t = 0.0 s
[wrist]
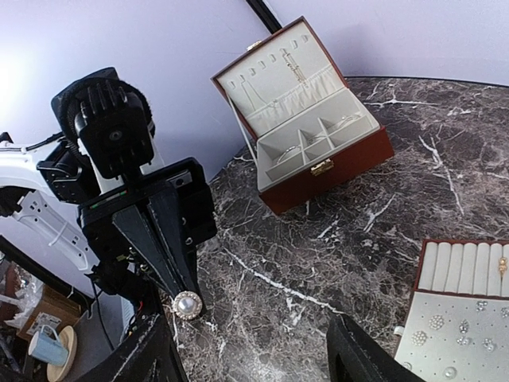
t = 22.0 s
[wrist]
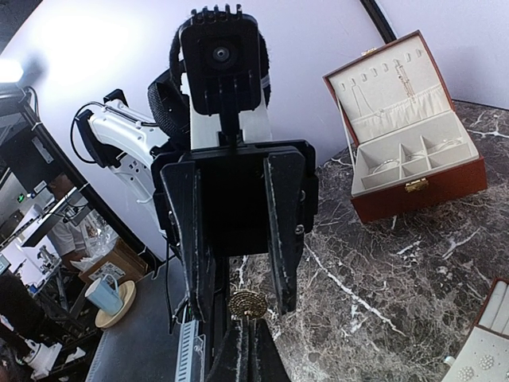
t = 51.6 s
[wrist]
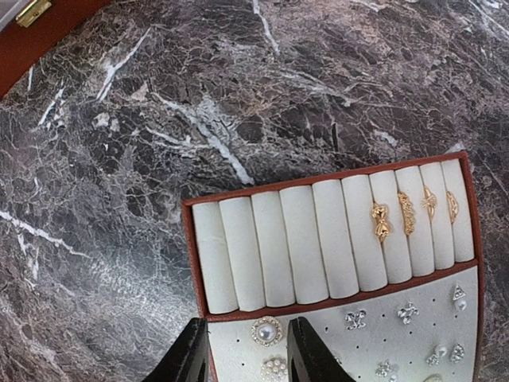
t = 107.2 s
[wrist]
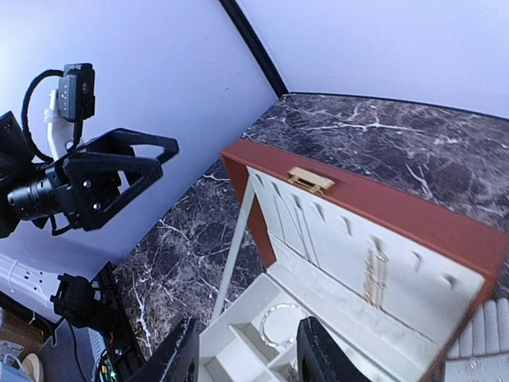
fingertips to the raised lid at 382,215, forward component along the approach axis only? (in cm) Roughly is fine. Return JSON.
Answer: {"value_cm": 4}
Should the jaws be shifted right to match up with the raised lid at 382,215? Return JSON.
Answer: {"value": true}
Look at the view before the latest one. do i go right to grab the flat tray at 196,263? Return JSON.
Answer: {"value": false}
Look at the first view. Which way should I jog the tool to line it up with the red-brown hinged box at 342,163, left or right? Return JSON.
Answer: {"value": "right"}
